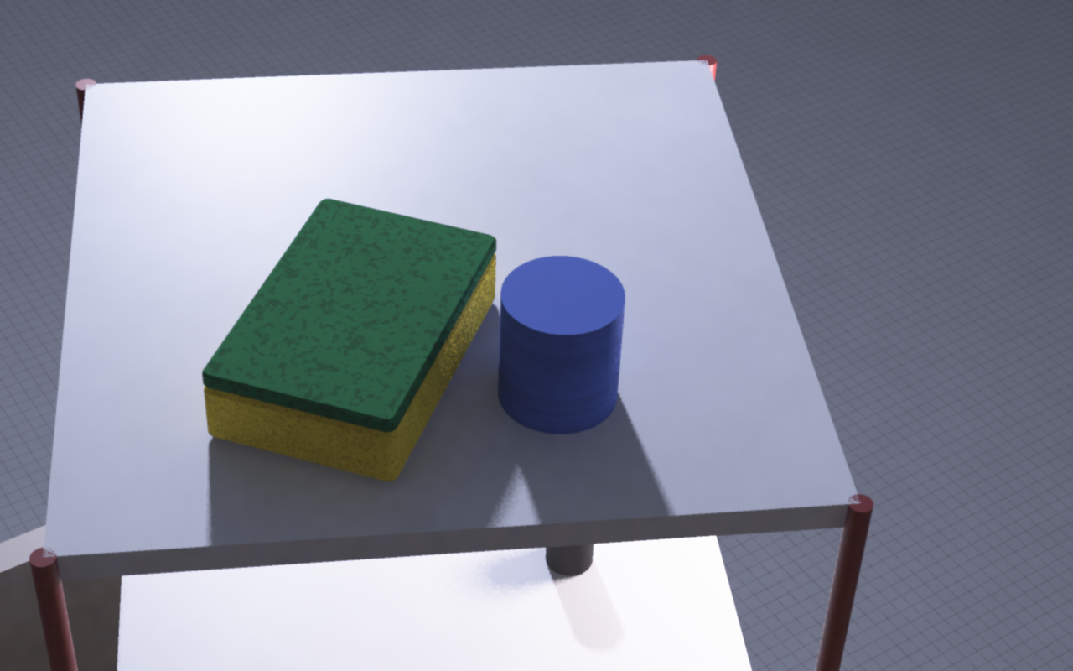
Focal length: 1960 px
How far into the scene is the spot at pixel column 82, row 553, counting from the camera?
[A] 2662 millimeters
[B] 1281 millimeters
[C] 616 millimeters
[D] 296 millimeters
C
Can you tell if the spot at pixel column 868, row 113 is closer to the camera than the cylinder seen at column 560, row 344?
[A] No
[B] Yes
A
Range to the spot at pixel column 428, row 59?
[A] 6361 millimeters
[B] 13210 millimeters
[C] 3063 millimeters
C
